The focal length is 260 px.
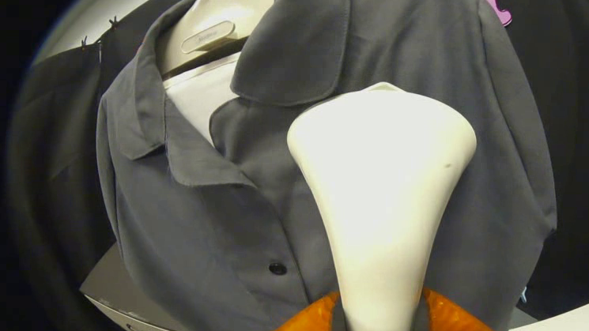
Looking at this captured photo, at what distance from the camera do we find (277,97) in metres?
0.164

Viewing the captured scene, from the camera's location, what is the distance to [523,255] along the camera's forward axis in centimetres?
12.2

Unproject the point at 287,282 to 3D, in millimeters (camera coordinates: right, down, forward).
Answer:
(-12, 102, 179)

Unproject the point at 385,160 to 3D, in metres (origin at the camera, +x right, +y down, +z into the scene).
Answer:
(0.040, -0.003, 0.107)

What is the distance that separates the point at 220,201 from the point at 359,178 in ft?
0.397

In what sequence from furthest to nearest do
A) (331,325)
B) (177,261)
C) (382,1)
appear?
1. (177,261)
2. (382,1)
3. (331,325)

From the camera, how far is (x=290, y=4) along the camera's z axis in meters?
0.137

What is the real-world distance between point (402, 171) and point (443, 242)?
9.7cm

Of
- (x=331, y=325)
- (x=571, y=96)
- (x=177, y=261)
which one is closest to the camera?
(x=331, y=325)

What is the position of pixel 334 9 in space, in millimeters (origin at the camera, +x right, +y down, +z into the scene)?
(15, -119, 138)

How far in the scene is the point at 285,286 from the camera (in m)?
0.180

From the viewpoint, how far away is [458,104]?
135 millimetres

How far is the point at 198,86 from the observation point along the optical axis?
0.187 meters

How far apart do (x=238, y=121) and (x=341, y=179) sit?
3.80 inches

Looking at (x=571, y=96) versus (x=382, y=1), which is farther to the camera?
(x=571, y=96)

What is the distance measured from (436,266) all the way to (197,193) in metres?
0.206

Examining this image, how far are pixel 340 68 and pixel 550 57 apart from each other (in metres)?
1.039

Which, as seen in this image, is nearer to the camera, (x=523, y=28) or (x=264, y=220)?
(x=264, y=220)

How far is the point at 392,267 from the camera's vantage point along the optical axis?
0.096 meters

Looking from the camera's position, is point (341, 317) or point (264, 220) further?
point (264, 220)

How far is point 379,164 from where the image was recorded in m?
0.108

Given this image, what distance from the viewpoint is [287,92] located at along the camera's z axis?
0.162 m

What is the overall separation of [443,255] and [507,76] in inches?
6.16
